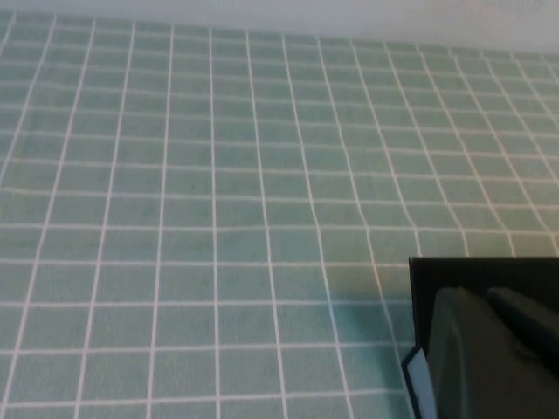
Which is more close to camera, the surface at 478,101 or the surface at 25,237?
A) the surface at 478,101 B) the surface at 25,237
B)
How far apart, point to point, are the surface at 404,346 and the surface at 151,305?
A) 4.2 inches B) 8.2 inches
B)
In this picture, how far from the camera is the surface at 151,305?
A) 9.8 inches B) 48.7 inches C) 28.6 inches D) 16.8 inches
D)
